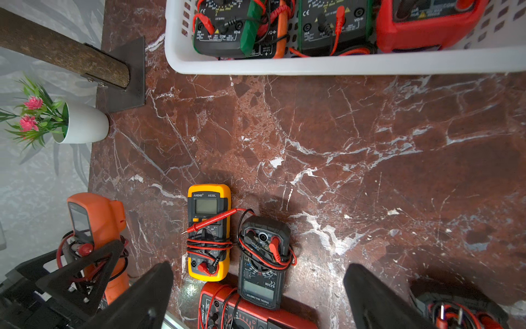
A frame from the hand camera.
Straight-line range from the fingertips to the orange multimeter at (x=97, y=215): 0.25 m.
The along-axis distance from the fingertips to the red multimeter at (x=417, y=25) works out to 0.13 m.
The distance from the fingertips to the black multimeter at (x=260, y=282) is 0.19 m.
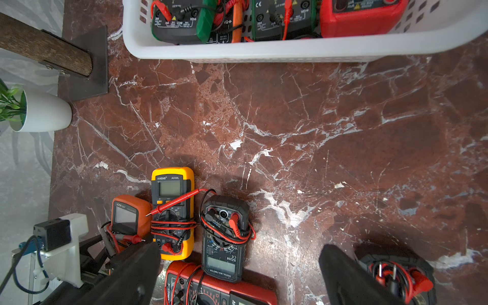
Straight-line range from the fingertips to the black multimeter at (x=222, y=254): 0.18 m.
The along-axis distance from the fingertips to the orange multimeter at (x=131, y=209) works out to 0.17 m.
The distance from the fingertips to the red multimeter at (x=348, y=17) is 0.22 m.
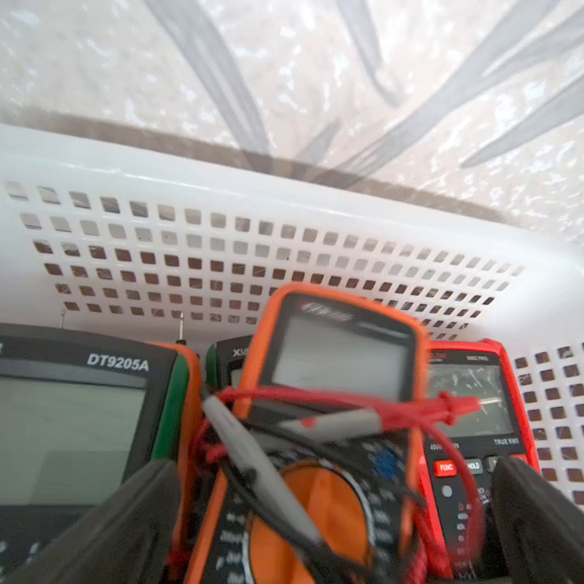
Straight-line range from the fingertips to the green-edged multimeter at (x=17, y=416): 0.10 m.
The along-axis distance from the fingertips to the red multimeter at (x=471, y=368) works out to 0.09 m.
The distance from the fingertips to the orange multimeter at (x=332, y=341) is 0.06 m.
